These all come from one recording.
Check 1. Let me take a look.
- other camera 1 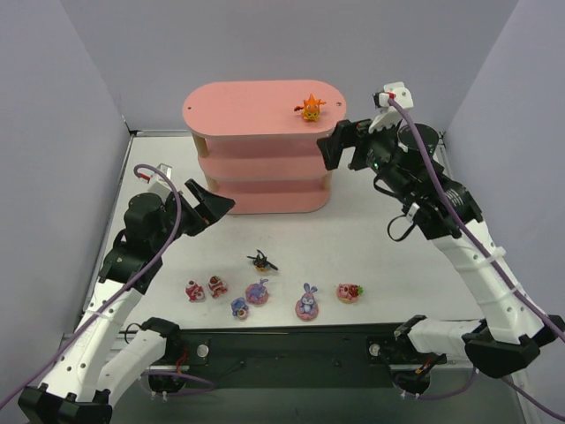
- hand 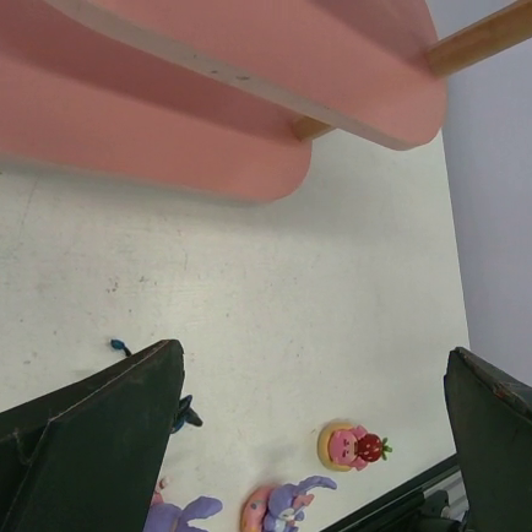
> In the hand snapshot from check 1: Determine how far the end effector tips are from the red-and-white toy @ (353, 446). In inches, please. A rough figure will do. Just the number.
16
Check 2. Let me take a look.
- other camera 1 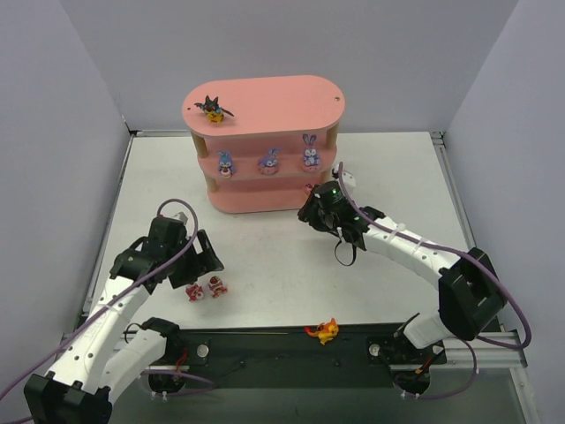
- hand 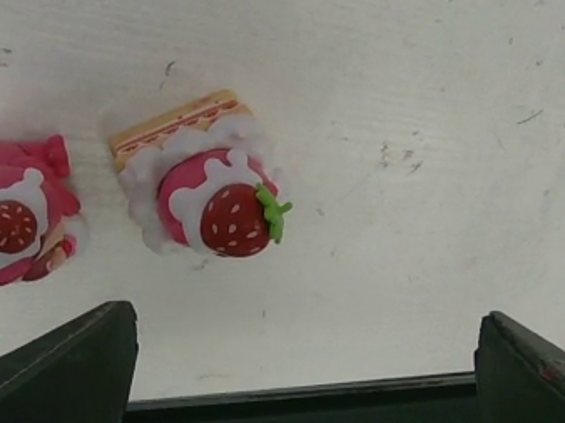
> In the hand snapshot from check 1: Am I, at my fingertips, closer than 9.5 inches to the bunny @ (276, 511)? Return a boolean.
False
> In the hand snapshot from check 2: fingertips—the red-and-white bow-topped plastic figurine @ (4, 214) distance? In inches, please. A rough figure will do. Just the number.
3
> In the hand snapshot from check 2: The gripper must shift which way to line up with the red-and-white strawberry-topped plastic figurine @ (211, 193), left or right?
left
